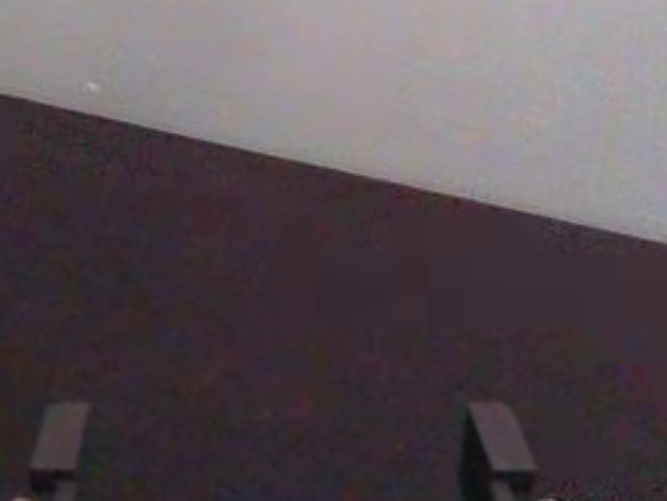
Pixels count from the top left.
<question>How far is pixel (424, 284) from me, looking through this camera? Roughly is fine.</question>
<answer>~15 inches.</answer>
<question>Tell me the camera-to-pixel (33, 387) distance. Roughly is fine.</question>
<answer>~12 inches.</answer>
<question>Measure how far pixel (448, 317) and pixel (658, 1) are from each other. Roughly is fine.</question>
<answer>~6 inches.</answer>
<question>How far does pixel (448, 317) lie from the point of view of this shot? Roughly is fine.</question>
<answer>~14 inches.</answer>
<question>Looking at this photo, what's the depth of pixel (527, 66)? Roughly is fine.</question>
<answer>~15 inches.</answer>
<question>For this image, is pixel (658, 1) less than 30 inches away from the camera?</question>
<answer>Yes.</answer>
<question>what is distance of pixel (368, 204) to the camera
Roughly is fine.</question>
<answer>~16 inches.</answer>
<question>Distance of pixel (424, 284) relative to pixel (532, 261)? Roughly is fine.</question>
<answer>~2 inches.</answer>
